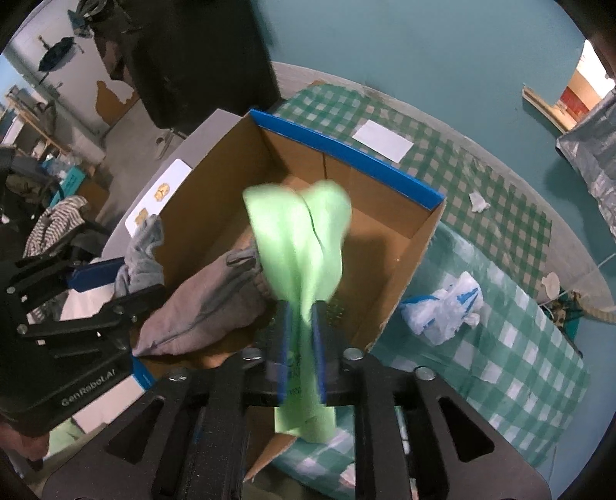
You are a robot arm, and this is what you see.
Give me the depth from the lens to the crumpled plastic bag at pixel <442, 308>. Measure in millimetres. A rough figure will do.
205

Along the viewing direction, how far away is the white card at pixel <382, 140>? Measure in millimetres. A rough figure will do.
724

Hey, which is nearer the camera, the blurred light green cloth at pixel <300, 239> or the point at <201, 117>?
blurred light green cloth at pixel <300, 239>

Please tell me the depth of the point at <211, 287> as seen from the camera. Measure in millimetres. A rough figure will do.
214

